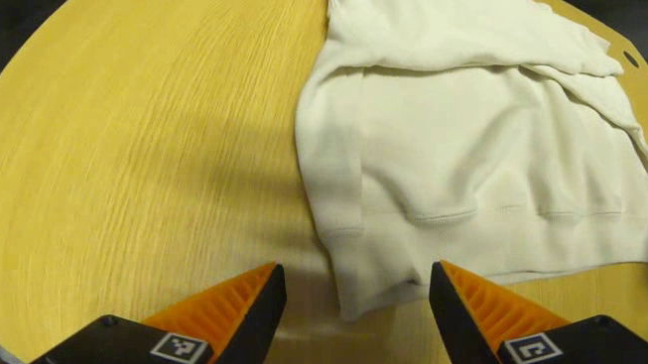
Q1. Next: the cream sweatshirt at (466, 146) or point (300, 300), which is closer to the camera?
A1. point (300, 300)

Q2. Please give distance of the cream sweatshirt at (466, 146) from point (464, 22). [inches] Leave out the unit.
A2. 6.1

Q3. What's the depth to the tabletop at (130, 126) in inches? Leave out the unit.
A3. 7.0

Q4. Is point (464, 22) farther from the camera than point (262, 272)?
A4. yes

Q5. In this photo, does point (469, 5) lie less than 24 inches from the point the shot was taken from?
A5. yes

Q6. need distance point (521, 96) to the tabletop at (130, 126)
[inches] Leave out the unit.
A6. 11.9

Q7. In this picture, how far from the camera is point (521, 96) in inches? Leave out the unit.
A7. 8.7

